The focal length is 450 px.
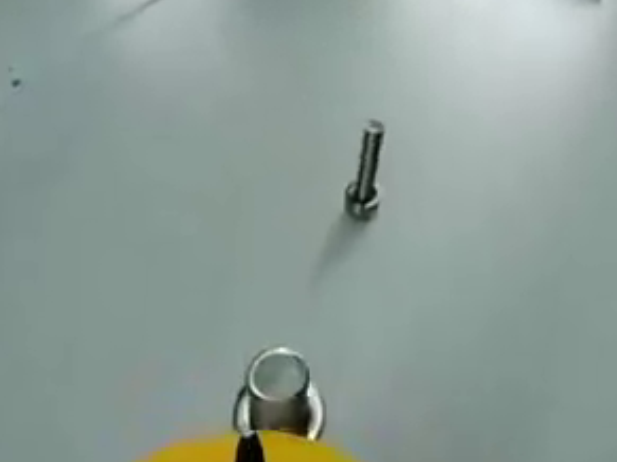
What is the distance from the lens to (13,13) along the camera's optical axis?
0.456 metres

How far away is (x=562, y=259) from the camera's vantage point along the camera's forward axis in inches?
9.23

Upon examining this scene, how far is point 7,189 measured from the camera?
0.836 feet

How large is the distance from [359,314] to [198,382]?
0.082 m

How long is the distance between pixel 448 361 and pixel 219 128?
0.203 metres

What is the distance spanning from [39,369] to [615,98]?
507 millimetres

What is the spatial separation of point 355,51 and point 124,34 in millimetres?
224

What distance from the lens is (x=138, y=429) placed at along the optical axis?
171mm

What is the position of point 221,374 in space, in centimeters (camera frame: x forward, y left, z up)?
(19.0, 3.8, -6.4)

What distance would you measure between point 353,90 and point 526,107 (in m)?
0.144

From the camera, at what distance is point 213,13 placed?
403 mm

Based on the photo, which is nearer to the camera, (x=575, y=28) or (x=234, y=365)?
(x=234, y=365)

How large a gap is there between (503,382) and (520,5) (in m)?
0.476

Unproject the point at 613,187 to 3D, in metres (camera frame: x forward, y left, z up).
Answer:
(0.274, -0.228, 0.032)

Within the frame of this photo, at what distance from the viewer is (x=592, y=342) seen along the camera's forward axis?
7.97 inches

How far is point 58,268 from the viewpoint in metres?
0.220

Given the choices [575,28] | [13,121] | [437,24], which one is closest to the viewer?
[13,121]

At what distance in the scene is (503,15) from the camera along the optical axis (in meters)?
0.433

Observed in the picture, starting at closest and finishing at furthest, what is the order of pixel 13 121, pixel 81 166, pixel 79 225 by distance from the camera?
1. pixel 79 225
2. pixel 81 166
3. pixel 13 121

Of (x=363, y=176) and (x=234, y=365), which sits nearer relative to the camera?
(x=234, y=365)

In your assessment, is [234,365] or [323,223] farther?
[323,223]

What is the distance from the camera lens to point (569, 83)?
0.354m

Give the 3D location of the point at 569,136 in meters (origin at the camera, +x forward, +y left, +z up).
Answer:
(0.305, -0.208, 0.073)
